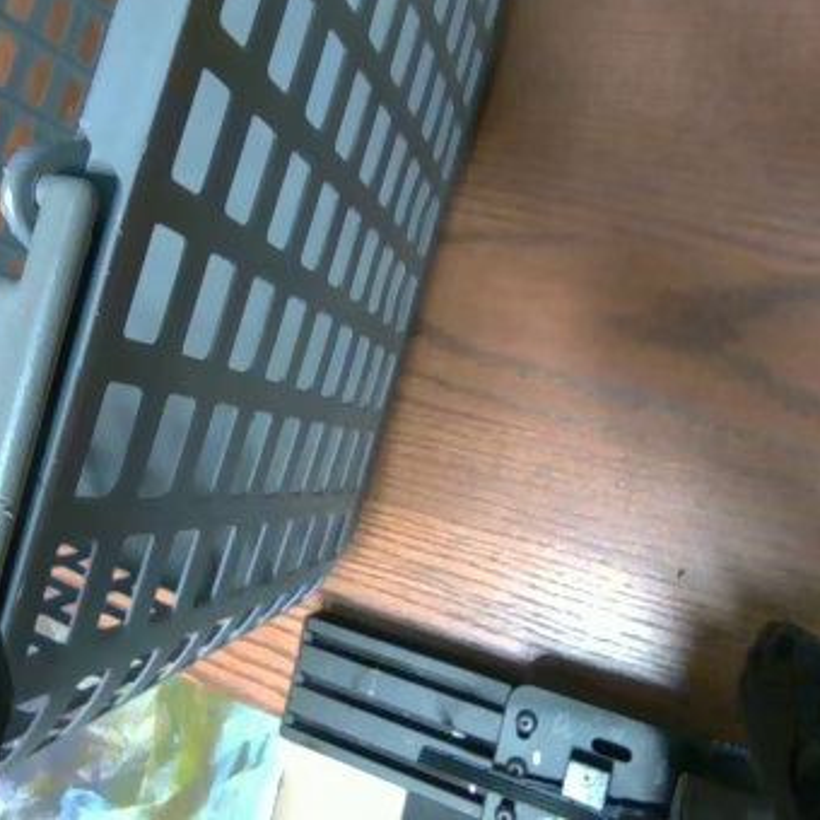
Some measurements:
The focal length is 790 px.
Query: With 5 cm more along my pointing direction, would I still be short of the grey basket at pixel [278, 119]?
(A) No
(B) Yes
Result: B
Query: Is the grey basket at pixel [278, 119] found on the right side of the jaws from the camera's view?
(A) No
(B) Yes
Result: A
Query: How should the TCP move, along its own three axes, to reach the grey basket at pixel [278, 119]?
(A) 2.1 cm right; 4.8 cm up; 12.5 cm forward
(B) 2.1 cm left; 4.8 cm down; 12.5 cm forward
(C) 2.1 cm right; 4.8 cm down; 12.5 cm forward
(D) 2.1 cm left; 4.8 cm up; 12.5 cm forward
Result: D
